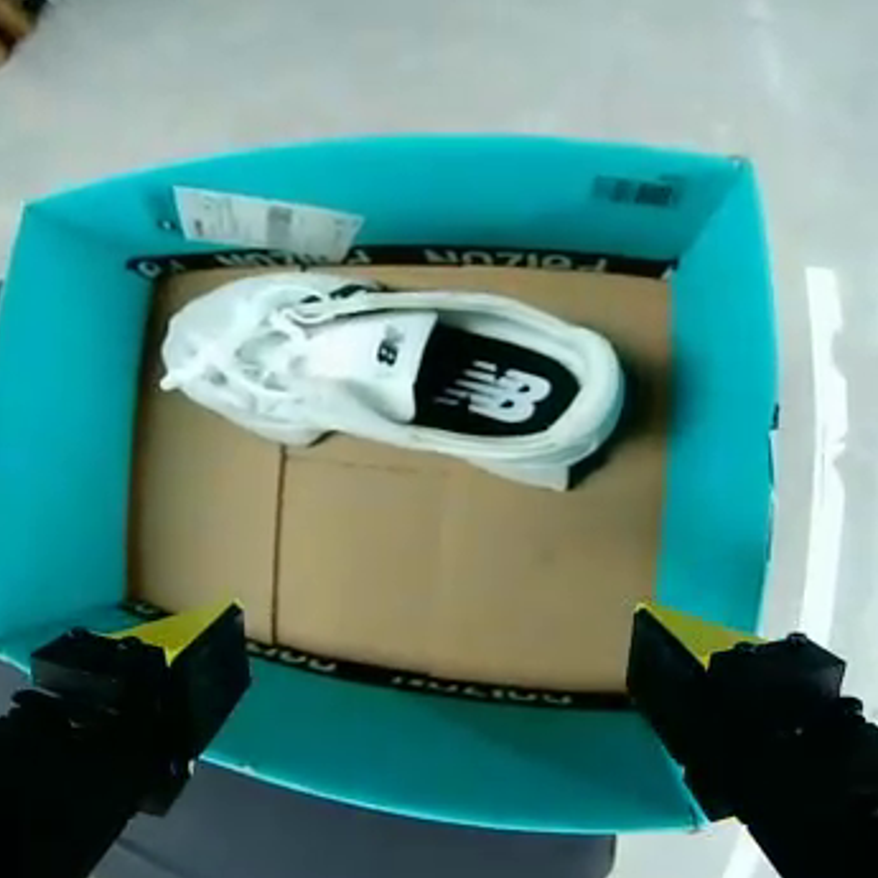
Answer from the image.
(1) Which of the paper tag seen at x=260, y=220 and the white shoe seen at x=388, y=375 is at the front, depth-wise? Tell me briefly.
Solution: The white shoe, by the look of it.
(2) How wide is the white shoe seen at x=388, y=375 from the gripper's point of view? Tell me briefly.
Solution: About 7.5 centimeters, judging by the image.
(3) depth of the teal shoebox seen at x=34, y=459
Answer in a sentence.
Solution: It's about 27.6 centimeters away.
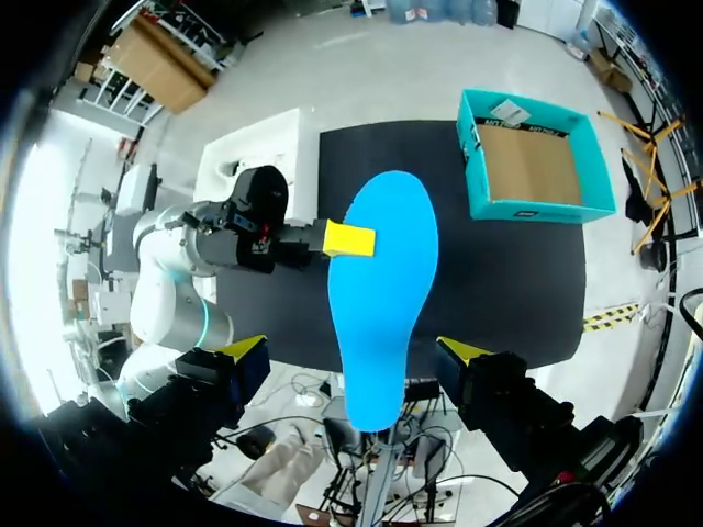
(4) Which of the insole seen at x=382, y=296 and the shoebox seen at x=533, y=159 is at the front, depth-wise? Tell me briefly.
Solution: The insole, by the look of it.
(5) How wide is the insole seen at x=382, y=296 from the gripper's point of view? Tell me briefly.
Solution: About 7.9 centimeters, judging by the image.
